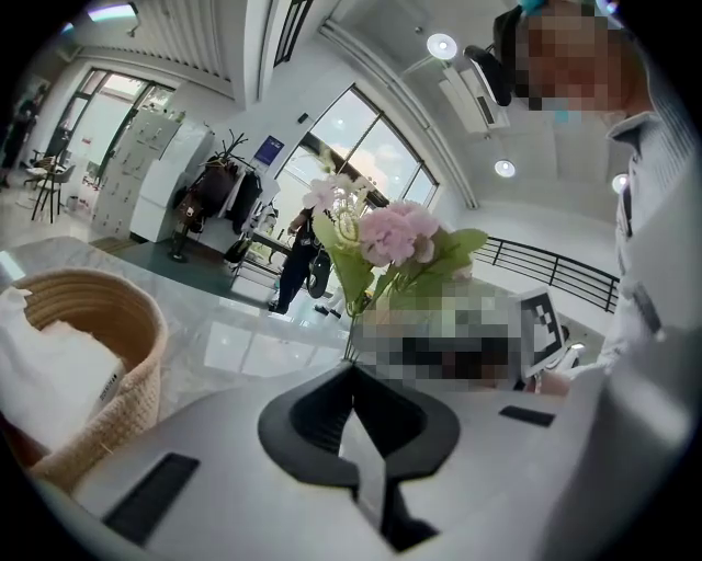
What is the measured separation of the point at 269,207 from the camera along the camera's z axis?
232.5 centimetres

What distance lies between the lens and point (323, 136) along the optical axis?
8.751 feet

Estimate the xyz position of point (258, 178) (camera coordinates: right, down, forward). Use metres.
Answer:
(-1.374, -1.509, 2.052)

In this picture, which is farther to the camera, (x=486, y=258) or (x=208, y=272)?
(x=486, y=258)

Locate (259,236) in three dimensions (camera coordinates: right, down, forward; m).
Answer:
(-1.146, -0.544, 1.891)

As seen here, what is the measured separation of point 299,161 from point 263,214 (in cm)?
142.1

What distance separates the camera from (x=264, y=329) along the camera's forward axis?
0.354 m

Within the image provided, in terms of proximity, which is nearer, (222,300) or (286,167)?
(222,300)

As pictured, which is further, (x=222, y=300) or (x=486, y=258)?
(x=486, y=258)

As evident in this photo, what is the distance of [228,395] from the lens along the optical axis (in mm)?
156

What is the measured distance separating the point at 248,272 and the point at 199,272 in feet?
2.435

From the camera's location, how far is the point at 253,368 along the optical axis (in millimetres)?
227

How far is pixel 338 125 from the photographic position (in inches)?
106.47

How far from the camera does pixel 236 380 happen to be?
18.5 cm

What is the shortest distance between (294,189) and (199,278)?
229.3 cm

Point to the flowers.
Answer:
(400, 236)

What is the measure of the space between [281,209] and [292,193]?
0.384 metres

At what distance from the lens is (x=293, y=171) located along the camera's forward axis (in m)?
2.746
